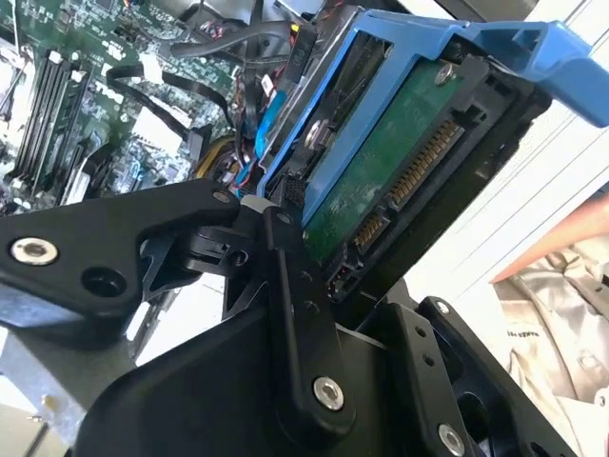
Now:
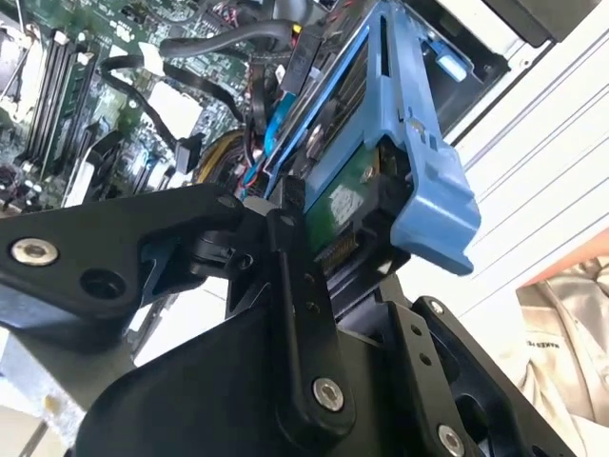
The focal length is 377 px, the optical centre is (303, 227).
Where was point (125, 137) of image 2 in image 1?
[116, 150]
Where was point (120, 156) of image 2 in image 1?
[111, 169]
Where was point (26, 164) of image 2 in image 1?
[16, 181]
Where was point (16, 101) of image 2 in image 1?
[7, 119]
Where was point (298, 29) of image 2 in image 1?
[296, 28]
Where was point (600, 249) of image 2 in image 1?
[561, 242]
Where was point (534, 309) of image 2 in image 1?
[512, 303]
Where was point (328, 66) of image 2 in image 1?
[313, 69]
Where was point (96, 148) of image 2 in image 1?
[91, 158]
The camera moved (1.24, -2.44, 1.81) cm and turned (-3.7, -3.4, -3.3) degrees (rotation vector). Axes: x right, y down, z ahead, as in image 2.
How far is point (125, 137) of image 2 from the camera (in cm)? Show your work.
Match in image 1: (116, 150)
Lens distortion: small
Without the rotation = (116, 150) rotated by (3.7, 3.4, 3.3) degrees = (146, 117)
Shift in x = 146 - 125 = 21 px
Pixels from centre = 146 - 303 = -157 px
Depth = (focal length * move right - pixels from centre * move ahead) / shift = (377 * 1.24 - (-157) * 1.81) / 21 = (467.48 - (-284.17)) / 21 = 751.65 / 21 = 35.8 cm
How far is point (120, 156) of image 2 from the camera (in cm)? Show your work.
Match in image 1: (111, 169)
Lens distortion: small
Without the rotation = (111, 169) rotated by (3.7, 3.4, 3.3) degrees = (140, 136)
Shift in x = 140 - 120 = 20 px
Pixels from centre = 140 - 303 = -163 px
Depth = (focal length * move right - pixels from centre * move ahead) / shift = (377 * 1.24 - (-163) * 1.81) / 20 = (467.48 - (-295.03)) / 20 = 762.51 / 20 = 38.1 cm
